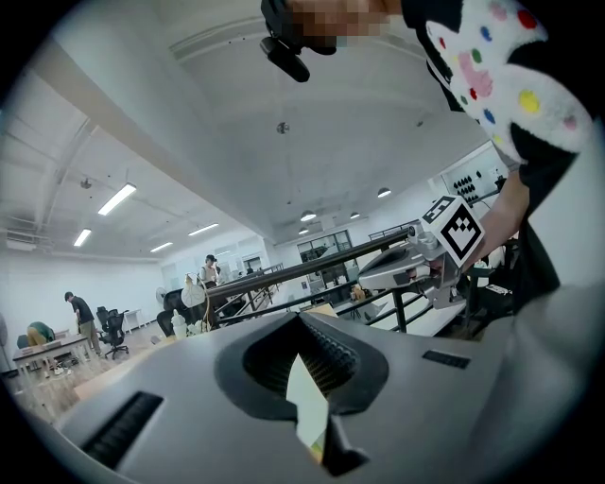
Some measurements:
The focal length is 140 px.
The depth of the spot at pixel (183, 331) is 58 cm.
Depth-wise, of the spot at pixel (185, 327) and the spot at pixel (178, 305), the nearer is the spot at pixel (185, 327).
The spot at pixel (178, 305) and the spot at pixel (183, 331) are 43 cm apart.
